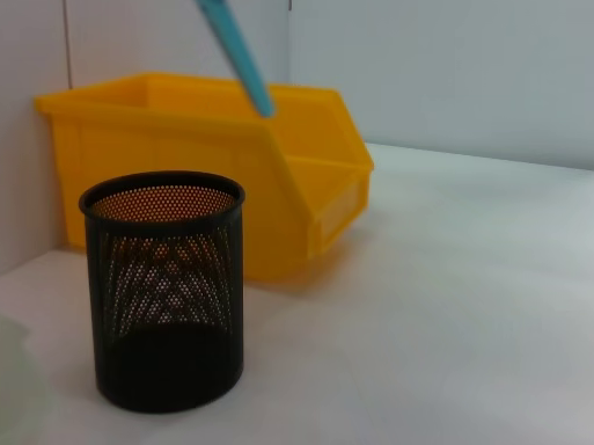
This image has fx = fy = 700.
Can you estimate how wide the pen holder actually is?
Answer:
75 millimetres
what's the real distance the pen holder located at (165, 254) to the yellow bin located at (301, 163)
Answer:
264 millimetres
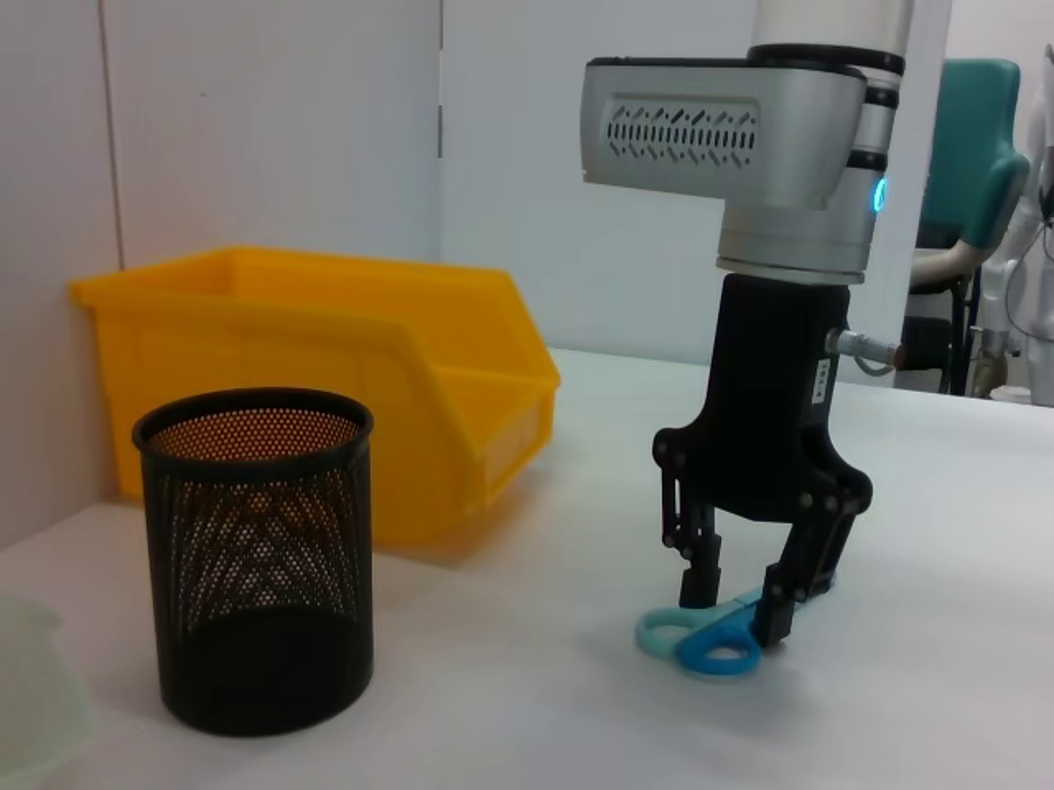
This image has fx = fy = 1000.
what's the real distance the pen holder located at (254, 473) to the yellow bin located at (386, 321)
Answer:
141 millimetres
